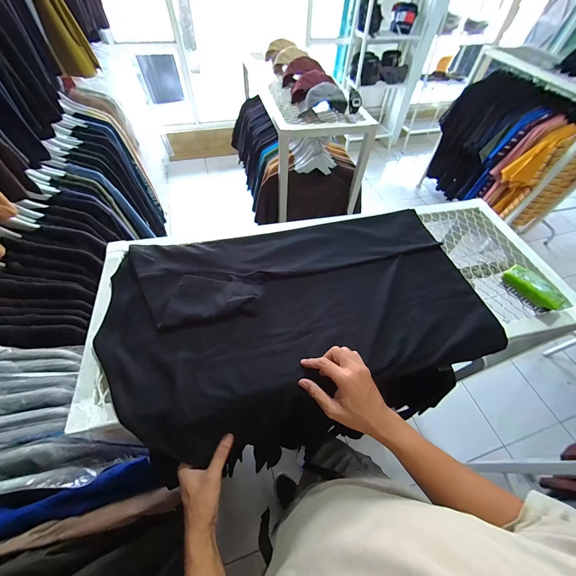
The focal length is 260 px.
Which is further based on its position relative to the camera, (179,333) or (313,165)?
(313,165)

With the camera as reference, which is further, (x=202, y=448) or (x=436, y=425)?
(x=436, y=425)

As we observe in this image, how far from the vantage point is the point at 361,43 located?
211.9cm

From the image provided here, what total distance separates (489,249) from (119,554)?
109.6 cm

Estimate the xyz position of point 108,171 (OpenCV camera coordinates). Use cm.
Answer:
(-80.8, -52.4, 114.6)

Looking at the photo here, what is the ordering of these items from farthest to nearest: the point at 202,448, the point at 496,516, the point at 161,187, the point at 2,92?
the point at 161,187 > the point at 2,92 > the point at 202,448 > the point at 496,516

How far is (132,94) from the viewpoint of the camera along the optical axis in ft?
6.346

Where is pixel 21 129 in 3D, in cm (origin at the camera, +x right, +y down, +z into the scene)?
(-74.0, -43.9, 70.7)

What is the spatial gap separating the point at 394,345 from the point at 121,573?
763 millimetres

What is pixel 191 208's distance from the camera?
2.050 m

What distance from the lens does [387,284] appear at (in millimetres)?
531

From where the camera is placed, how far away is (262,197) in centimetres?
117.8

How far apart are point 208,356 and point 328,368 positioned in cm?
21.0

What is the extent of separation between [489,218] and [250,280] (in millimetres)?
645

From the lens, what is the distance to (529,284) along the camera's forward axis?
1.682ft

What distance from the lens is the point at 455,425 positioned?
52.70 inches

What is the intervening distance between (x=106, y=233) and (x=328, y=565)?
1.142 metres

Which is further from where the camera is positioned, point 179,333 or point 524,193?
point 524,193

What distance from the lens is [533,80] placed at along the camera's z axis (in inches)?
65.89

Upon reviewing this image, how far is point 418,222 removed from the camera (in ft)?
2.149

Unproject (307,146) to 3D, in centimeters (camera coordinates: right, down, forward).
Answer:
(8.6, -63.8, 114.8)

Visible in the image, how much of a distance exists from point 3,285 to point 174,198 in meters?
1.788

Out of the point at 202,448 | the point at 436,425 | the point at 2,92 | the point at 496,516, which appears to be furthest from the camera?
the point at 436,425
